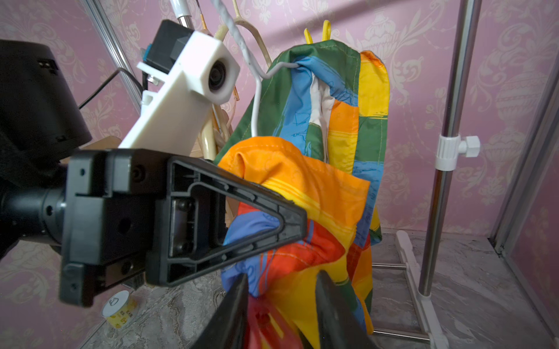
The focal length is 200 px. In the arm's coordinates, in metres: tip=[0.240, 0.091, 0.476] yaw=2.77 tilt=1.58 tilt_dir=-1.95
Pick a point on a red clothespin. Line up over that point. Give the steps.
Red clothespin: pixel (266, 320)
Where the gripper would land: (288, 305)
Gap right in the picture ≈ -0.010 m
Gap up in the picture ≈ -0.006 m
Picture right, in the arm's axes = (cos(yaw), sin(yaw)) = (cos(2.77), sin(2.77)) = (-0.932, 0.363)
Picture up, in the arm's axes = (-sin(yaw), cos(yaw)) = (-0.363, -0.932)
Move = gap right × picture right + gap up × picture up = -0.010 × (-0.932, 0.363) + (-0.006) × (-0.363, -0.932) = (0.011, 0.002) m
New position = tip + move = (0.240, 0.091) + (0.011, 0.002) = (0.251, 0.093) m
Length of the move = √(0.011² + 0.002²) = 0.011 m
Lined up already (within 0.02 m)? 0.011 < 0.02, so yes
